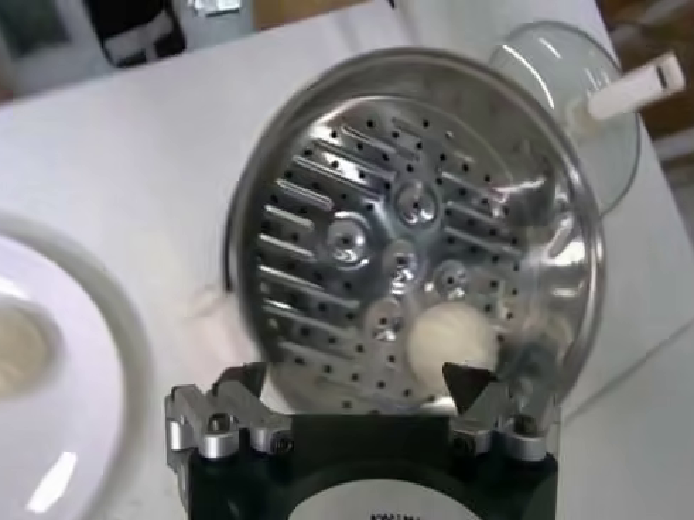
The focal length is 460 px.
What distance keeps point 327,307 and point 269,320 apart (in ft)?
0.156

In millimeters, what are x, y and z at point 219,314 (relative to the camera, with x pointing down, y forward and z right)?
(35, 294, -82)

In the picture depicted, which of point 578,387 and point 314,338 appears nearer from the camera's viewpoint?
point 314,338

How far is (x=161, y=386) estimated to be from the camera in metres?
0.456

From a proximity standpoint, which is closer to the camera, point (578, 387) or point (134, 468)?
point (134, 468)

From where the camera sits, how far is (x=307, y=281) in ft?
1.211

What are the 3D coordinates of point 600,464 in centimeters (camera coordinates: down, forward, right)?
(27.3, 62.2, 33.7)

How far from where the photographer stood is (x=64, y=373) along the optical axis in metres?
0.423

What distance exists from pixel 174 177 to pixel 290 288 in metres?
0.210

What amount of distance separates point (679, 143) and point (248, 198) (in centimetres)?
159.5

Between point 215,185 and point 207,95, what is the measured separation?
0.330ft

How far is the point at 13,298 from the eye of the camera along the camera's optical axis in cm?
41.1

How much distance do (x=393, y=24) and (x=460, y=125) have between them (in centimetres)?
24.6

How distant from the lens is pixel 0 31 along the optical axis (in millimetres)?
887

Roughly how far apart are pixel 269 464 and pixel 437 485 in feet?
0.166

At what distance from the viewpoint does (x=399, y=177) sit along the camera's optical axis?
40.6cm

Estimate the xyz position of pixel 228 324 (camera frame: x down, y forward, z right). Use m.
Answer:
(0.041, 0.294, -0.076)

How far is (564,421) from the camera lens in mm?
627

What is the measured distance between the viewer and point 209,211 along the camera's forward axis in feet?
1.604

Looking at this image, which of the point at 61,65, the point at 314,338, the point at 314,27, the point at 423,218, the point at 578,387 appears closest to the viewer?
the point at 314,338

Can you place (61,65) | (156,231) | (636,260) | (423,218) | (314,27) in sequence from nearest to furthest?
(423,218) → (156,231) → (314,27) → (636,260) → (61,65)

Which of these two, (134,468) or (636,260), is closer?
(134,468)

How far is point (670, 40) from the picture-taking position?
57.49 inches
